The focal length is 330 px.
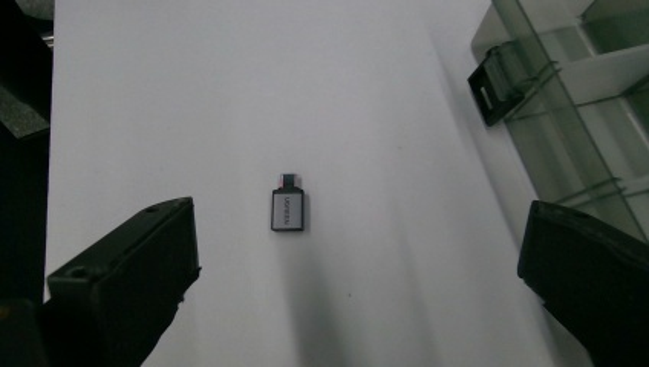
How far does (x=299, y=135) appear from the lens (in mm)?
167

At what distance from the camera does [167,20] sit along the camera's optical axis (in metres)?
0.19

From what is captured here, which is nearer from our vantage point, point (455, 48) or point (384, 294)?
point (384, 294)

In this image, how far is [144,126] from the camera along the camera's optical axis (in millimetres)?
172

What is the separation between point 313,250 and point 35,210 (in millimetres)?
167

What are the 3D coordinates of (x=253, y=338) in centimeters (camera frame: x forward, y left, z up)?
(13.8, 2.9, -6.5)

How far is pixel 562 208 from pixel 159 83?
188 mm

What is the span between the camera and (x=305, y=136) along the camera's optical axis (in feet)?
0.55

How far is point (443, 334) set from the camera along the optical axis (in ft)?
0.45

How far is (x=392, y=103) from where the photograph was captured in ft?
0.56

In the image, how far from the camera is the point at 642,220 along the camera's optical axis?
0.481 feet

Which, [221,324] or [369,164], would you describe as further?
[369,164]

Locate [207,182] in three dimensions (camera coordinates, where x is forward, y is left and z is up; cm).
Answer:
(16.1, 5.6, 0.1)

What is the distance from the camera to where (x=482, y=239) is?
0.15 m

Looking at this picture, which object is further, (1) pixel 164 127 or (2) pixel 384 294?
(1) pixel 164 127

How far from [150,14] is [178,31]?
22 mm

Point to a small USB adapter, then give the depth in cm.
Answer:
[288, 208], 15.0 cm

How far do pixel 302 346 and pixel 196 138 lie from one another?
0.11m
